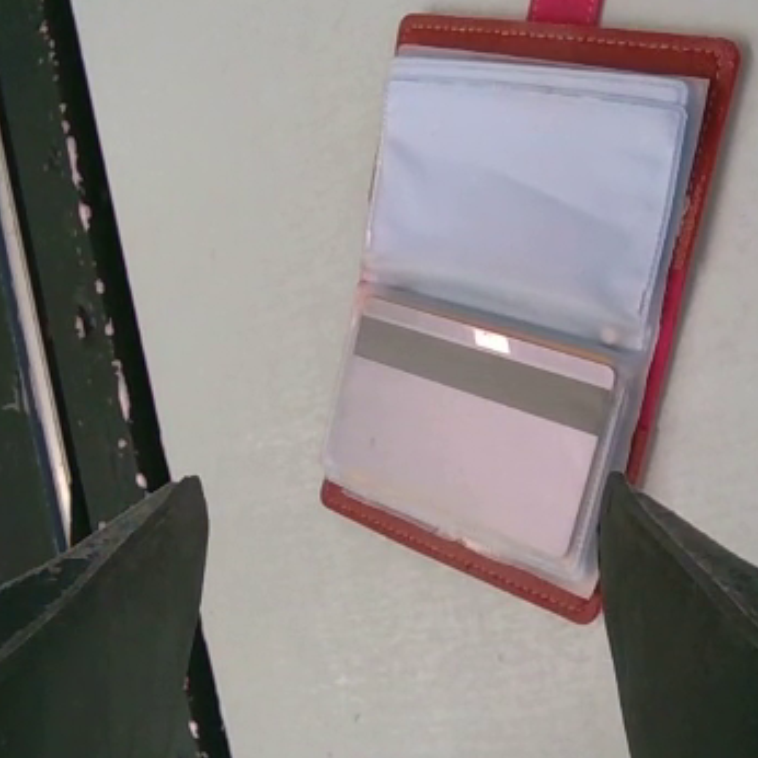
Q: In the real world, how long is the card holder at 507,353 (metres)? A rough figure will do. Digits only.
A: 0.16
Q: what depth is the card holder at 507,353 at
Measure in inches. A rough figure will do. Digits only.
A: 11
